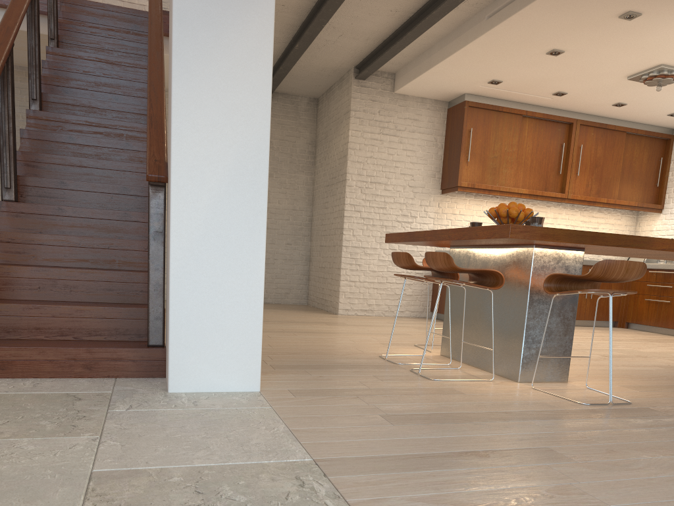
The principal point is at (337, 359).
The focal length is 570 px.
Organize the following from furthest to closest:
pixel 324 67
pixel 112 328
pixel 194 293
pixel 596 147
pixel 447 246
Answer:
1. pixel 596 147
2. pixel 324 67
3. pixel 447 246
4. pixel 112 328
5. pixel 194 293

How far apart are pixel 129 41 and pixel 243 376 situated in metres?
4.73

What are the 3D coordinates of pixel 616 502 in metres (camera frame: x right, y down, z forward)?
(0.85, 0.43, 1.74)

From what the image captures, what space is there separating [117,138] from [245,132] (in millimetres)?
2463

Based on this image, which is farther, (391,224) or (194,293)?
(391,224)

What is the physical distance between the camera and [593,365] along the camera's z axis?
448 centimetres

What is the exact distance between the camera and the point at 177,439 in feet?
6.82

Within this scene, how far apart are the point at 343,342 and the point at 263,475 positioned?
320 centimetres

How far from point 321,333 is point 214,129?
9.82 ft

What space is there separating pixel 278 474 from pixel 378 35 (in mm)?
5684

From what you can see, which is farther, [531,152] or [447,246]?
[531,152]

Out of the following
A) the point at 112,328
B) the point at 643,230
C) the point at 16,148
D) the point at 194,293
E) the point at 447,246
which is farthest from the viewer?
the point at 643,230

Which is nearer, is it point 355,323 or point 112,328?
point 112,328

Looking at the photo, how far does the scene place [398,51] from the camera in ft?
19.8

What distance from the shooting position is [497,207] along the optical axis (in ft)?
12.7

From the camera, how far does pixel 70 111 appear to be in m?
4.69

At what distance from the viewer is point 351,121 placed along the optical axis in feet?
23.3

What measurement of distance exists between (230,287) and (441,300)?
520cm

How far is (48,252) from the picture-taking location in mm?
3480

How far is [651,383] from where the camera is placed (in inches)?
151

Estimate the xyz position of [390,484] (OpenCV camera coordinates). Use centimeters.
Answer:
(17, 38, 177)

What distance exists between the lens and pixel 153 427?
2196 mm

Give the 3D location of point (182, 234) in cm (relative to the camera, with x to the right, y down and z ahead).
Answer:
(-71, -58, 266)
